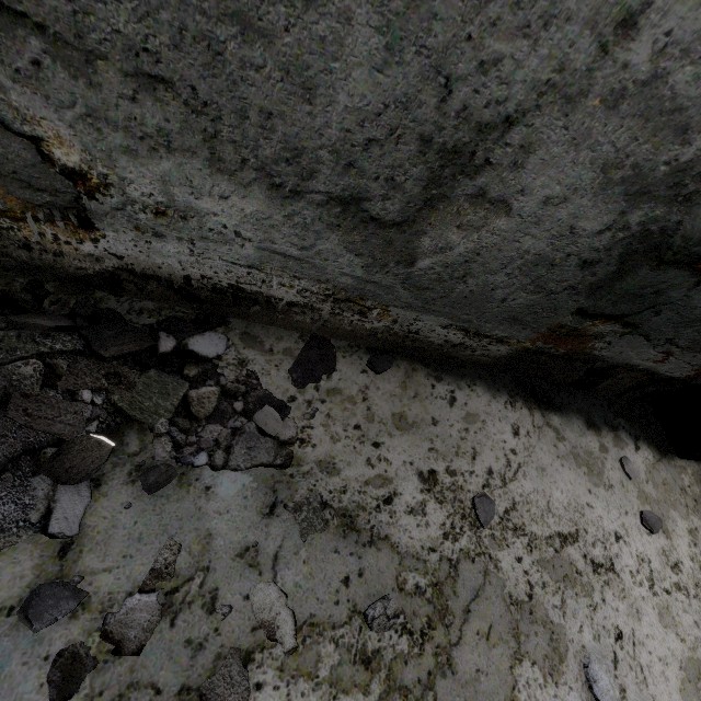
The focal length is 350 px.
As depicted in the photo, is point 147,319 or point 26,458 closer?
point 26,458

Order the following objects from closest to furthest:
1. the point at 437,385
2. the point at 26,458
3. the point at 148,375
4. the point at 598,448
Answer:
1. the point at 26,458
2. the point at 148,375
3. the point at 437,385
4. the point at 598,448

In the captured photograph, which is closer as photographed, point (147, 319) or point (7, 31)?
point (7, 31)

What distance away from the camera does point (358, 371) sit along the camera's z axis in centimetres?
235

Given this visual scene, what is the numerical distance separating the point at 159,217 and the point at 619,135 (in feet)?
6.29

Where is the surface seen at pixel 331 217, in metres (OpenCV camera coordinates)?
(-0.09, -0.61, 1.61)

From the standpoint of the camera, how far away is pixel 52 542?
142 centimetres

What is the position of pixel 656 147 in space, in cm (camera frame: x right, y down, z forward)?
(117, -77, 133)

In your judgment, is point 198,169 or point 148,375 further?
point 148,375

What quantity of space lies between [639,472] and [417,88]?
312 cm

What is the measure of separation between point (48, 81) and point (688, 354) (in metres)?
3.83

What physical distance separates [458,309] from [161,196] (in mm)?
1662

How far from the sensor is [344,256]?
1.81m

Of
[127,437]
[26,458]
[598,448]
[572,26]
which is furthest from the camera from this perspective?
[598,448]

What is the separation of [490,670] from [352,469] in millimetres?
1138

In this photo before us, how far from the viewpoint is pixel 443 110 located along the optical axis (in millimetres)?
1237

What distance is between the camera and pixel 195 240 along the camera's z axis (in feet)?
5.68

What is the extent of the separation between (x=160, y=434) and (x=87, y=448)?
29cm

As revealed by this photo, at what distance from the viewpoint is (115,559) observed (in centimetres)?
146

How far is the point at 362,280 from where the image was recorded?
195 centimetres

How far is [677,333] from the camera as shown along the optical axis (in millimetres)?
2320

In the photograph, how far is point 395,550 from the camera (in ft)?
6.04

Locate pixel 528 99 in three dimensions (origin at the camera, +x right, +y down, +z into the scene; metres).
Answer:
(0.61, -0.86, 1.21)
